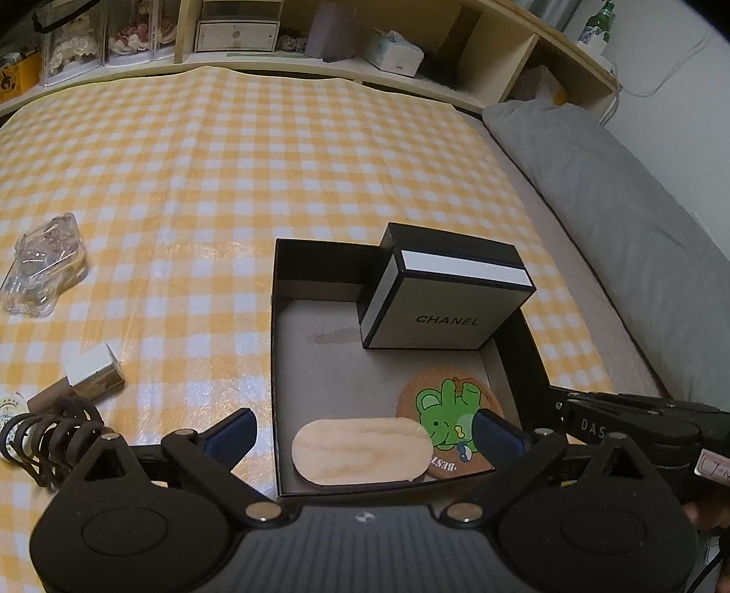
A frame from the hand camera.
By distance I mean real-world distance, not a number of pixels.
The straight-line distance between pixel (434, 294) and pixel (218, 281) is 185 millimeters.
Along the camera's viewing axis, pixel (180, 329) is 246 millimeters out.
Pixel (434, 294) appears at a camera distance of 229 millimeters.
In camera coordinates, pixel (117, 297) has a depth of 239 millimeters.
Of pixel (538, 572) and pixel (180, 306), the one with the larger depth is pixel (180, 306).
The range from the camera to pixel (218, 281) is 278 millimeters.
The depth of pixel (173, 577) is 37 millimeters.
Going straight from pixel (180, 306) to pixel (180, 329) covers 23 millimeters.
